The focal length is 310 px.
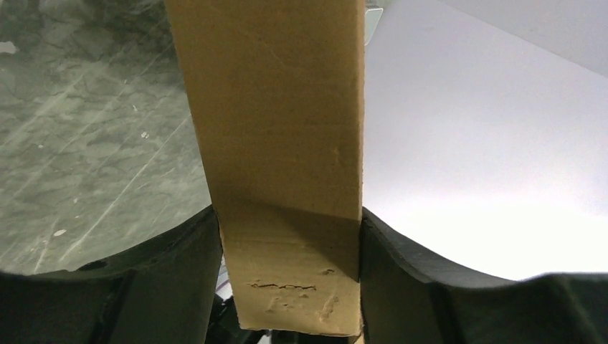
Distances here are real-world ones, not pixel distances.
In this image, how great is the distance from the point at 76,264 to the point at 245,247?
225 mm

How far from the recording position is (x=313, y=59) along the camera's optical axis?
0.299ft

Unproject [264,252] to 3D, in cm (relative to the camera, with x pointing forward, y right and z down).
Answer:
(12.8, -1.6, 3.3)

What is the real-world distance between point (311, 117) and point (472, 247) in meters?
0.712

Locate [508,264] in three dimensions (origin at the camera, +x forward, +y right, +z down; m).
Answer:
(0.663, 0.445, 0.195)

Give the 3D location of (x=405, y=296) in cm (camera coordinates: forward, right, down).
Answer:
(7.5, 2.5, 3.0)

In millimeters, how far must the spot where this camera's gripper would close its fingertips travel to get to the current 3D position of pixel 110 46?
150

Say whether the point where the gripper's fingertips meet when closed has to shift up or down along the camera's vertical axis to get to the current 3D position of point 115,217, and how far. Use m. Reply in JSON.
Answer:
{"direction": "down", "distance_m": 0.022}

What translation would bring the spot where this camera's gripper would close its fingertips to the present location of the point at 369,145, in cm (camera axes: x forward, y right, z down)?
(58.4, 16.3, -8.4)

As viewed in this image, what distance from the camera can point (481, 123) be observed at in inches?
26.69

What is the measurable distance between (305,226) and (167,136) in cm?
20.7

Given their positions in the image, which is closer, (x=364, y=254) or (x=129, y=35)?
(x=364, y=254)

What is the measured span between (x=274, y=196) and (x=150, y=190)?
0.753 ft

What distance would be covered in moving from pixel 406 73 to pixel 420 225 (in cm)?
35.2

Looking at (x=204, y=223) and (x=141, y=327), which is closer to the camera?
(x=141, y=327)

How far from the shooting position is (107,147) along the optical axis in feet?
0.741

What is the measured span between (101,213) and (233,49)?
232 mm

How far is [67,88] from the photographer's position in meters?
0.177

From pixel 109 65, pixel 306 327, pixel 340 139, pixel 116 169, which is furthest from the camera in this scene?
pixel 116 169

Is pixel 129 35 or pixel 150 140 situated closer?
pixel 129 35

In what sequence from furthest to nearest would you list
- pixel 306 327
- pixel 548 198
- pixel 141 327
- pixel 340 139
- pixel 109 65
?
pixel 548 198, pixel 109 65, pixel 306 327, pixel 340 139, pixel 141 327

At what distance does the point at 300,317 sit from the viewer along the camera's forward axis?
0.144 meters

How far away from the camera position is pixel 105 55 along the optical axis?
18.6 cm

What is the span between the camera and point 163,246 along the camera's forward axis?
3.56 inches

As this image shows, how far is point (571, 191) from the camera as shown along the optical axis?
0.636 m

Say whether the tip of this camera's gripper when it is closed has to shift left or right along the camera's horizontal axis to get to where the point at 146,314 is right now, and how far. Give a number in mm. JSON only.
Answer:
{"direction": "left", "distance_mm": 31}

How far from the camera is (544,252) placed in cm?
64.7
